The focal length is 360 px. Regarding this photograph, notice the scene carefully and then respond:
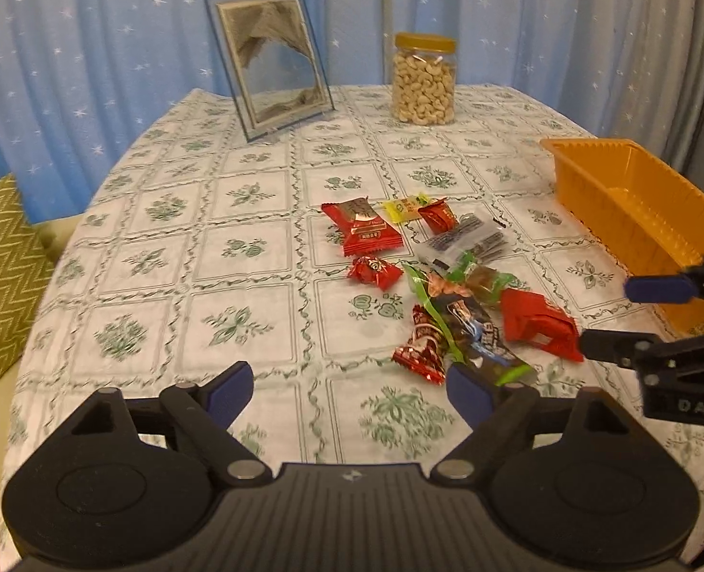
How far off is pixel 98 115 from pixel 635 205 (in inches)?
42.03

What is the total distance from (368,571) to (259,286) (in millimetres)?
247

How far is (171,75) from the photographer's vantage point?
622mm

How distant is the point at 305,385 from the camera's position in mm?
212

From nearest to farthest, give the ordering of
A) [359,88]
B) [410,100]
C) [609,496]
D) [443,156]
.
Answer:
1. [609,496]
2. [443,156]
3. [410,100]
4. [359,88]

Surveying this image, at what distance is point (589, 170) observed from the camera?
1.168ft

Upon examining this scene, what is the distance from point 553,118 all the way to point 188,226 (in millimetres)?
652

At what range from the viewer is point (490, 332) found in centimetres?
20.7

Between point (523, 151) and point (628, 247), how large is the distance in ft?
0.78

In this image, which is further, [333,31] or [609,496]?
[333,31]

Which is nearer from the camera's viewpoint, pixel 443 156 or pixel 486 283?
pixel 486 283

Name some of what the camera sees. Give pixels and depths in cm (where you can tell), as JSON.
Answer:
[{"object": "small red sweet", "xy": [436, 215], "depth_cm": 29.8}, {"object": "yellow lid", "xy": [426, 43], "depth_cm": 41.5}, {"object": "green zigzag cushion", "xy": [1, 274]}, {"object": "flat red packet", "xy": [363, 226], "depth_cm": 28.1}, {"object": "small yellow sachet", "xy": [405, 208], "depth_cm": 32.7}]

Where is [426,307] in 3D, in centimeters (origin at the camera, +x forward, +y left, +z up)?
(23.0, -4.8, -1.4)

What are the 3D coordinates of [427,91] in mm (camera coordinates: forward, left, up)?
(460, -110, 283)

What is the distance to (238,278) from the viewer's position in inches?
10.94

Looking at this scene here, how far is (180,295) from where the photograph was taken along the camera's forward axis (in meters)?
0.27

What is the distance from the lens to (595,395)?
0.250 feet

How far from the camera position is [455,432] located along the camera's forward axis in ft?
0.62
